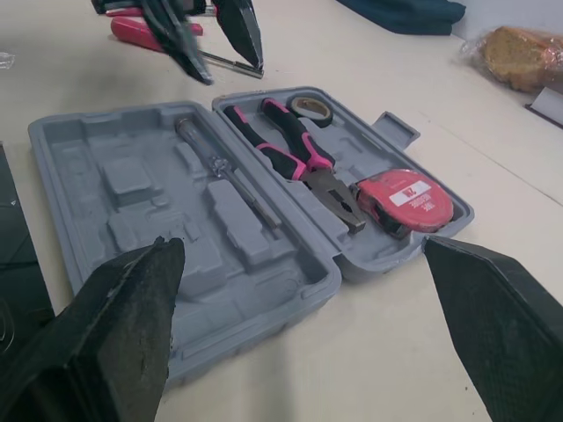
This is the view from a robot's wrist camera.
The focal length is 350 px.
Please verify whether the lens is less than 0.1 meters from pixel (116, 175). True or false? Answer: false
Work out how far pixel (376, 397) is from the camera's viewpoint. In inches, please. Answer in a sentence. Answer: The z-distance from the camera to pixel (376, 397) is 6.4 inches.
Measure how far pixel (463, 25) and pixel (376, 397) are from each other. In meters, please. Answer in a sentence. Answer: The distance separating pixel (463, 25) and pixel (376, 397) is roughly 0.787 meters.
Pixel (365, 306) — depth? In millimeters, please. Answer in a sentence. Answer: Along the camera's viewing axis, pixel (365, 306) is 197 millimeters out.
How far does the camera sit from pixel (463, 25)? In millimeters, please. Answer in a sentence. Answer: Seen from the camera, pixel (463, 25) lies at a depth of 705 millimeters.
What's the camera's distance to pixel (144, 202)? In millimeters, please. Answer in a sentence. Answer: Looking through the camera, pixel (144, 202) is about 206 millimeters away.
